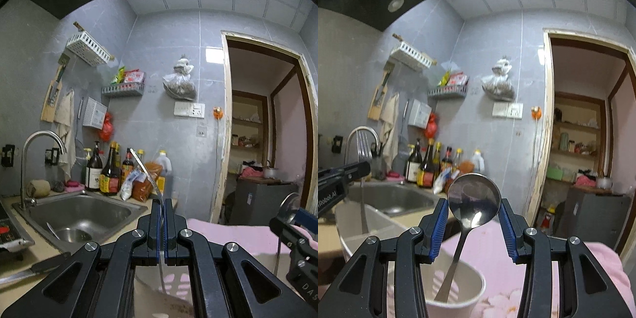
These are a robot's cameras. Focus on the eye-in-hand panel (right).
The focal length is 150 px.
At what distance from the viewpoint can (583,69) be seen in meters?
1.257

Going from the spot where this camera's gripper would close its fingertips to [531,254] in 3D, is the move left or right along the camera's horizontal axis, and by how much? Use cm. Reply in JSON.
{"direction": "right", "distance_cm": 3.3}

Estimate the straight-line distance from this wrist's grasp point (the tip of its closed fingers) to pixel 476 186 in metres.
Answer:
0.026

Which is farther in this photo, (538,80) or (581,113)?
(581,113)

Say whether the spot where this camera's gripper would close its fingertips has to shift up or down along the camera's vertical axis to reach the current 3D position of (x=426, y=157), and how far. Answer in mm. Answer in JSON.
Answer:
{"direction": "up", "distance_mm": 49}

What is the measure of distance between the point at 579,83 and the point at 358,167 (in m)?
2.420

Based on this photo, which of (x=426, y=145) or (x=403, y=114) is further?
(x=426, y=145)

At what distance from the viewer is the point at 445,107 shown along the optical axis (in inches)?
39.30

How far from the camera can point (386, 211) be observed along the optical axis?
62.3 cm

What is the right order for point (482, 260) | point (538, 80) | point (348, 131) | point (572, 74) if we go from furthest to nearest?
point (572, 74) > point (538, 80) > point (348, 131) > point (482, 260)

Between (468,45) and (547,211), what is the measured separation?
196.1cm

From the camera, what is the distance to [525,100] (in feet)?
2.479

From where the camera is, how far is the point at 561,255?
2.44 inches

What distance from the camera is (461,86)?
2.844 ft

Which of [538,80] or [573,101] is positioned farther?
[573,101]

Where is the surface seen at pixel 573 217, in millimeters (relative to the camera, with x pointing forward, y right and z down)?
(937, 761, 454)

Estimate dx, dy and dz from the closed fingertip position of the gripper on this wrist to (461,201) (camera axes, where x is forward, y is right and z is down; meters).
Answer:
(-0.015, -0.008, -0.007)

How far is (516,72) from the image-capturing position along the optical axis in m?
0.786

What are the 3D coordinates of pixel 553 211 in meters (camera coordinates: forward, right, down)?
(1.605, 0.949, 0.637)

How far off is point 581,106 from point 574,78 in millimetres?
406

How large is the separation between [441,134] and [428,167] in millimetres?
306

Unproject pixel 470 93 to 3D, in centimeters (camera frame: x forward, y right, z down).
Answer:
(91.4, -3.8, -43.1)

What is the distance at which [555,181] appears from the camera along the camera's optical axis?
176.6 cm

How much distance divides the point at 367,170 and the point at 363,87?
2.274ft

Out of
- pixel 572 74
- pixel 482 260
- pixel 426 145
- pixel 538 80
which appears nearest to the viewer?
pixel 482 260

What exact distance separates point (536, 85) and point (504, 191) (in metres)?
0.620

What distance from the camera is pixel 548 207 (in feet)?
5.712
